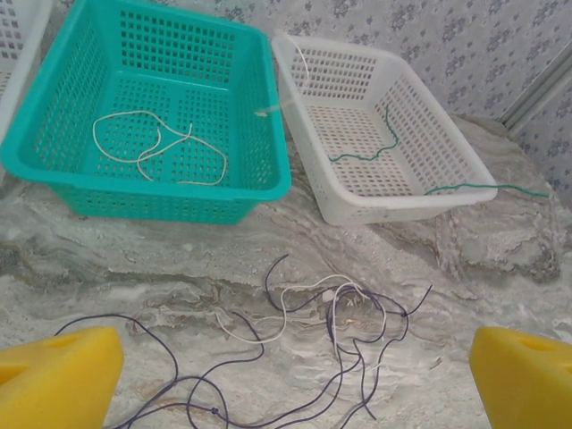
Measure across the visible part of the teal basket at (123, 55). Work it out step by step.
Physical span ~ 26.4 cm
Edges: (23, 102), (281, 118)
Span in the image = sqrt((281 - 23)**2 + (118 - 102)**2) = 258 px
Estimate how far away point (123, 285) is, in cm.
36.4
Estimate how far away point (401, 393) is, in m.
0.38
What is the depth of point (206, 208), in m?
0.38
